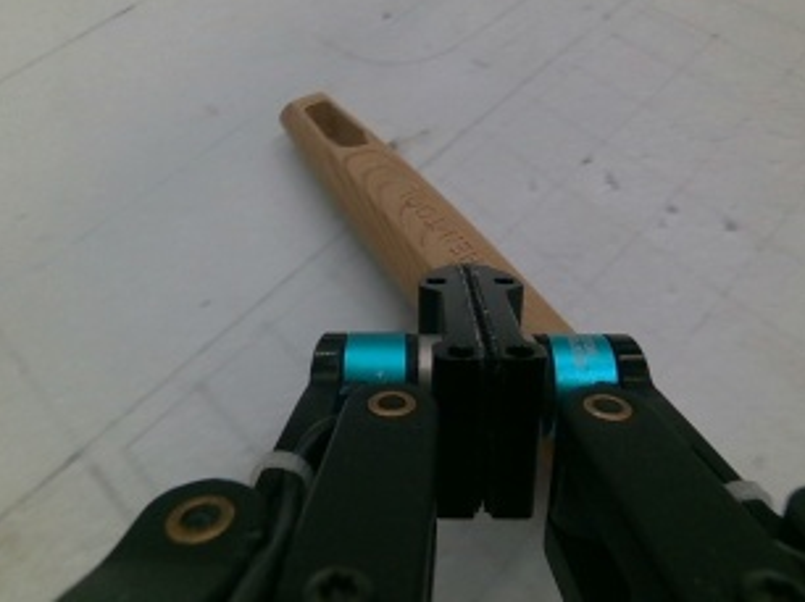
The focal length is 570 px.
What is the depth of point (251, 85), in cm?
17.4
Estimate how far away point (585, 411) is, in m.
0.067
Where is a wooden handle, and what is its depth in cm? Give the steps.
Pixel: (419, 237)
Endpoints: (385, 264), (445, 202)
Apparent size = sqrt((445 - 385)**2 + (264 - 202)**2) = 86 px
Real size ~ 1.9 cm
Distance from the camera = focal length * real size / apparent size = 570 * 1.9 / 86 = 12.6 cm
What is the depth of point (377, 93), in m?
0.169
